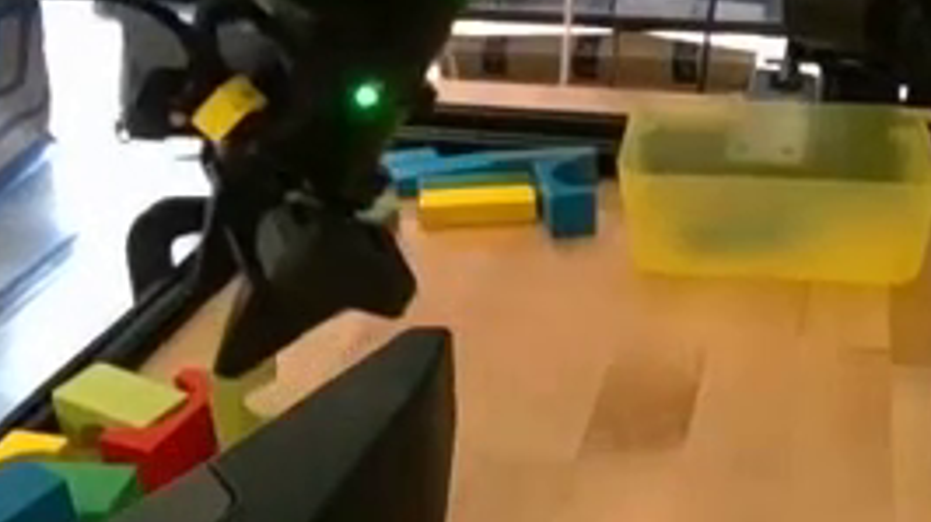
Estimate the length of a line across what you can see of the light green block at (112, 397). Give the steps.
Physical size: about 4.9 cm
Edges: (58, 410), (164, 385)
Apparent size = sqrt((164 - 58)^2 + (410 - 385)^2) = 109 px
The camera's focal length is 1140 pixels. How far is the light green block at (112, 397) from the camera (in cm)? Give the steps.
Distance from the camera = focal length * physical size / apparent size = 1140 * 4.9 / 109 = 51.2 cm
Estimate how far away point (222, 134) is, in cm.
42.0
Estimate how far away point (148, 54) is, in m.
0.413
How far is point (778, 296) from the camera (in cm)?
64.3
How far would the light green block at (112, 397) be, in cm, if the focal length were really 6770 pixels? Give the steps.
Distance from the camera = focal length * physical size / apparent size = 6770 * 4.9 / 109 = 304.3 cm
